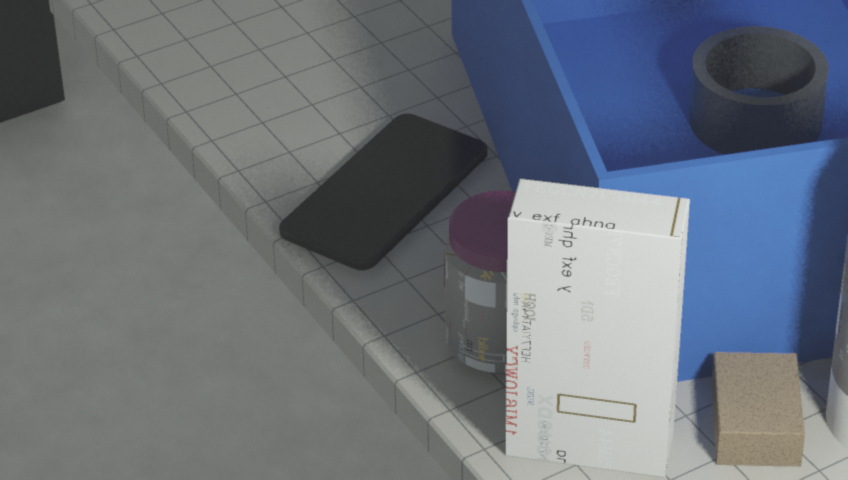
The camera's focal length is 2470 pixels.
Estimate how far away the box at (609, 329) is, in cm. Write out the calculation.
True span ≈ 9.9 cm
Opposite edges: (507, 322), (679, 334)
Span in the image = √((679 - 507)² + (334 - 322)²) = 172 px
Depth = focal length · true span / span in the image = 2470 · 9.9 / 172 = 142.2 cm
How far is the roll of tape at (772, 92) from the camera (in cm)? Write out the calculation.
True span ≈ 9.1 cm
Opposite edges: (691, 86), (825, 96)
Span in the image = √((825 - 691)² + (96 - 86)²) = 134 px
Depth = focal length · true span / span in the image = 2470 · 9.1 / 134 = 167.7 cm
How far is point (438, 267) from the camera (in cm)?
162.6
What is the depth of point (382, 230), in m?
1.643
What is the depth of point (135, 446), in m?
2.504
